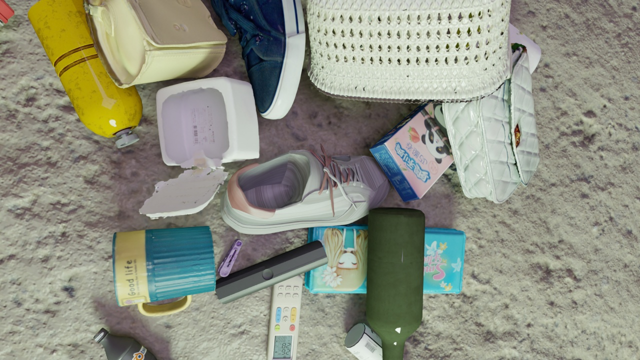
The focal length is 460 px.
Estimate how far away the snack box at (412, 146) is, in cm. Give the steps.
Opposite edges: (376, 161), (441, 106)
Physical size across the line of sight ≈ 11.7 cm
Size in pixels = √((441 - 376)² + (161 - 106)²) = 85 px
Distance from the camera = focal length · physical size / size in pixels = 460 · 11.7 / 85 = 63.3 cm
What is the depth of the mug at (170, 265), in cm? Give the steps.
Opposite edges: (113, 270), (215, 270)
Physical size across the line of sight ≈ 12.0 cm
Size in pixels = 215 - 113 = 102 px
Distance from the camera = focal length · physical size / size in pixels = 460 · 12.0 / 102 = 54.1 cm
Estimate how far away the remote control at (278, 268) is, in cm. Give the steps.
Opposite edges: (216, 294), (324, 250)
Physical size across the line of sight ≈ 14.9 cm
Size in pixels = √((324 - 216)² + (294 - 250)²) = 117 px
Distance from the camera = focal length · physical size / size in pixels = 460 · 14.9 / 117 = 58.6 cm
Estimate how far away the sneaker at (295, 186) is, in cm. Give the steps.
Opposite edges: (221, 201), (389, 181)
Physical size across the line of sight ≈ 20.8 cm
Size in pixels = √((389 - 221)² + (201 - 181)²) = 169 px
Distance from the camera = focal length · physical size / size in pixels = 460 · 20.8 / 169 = 56.6 cm
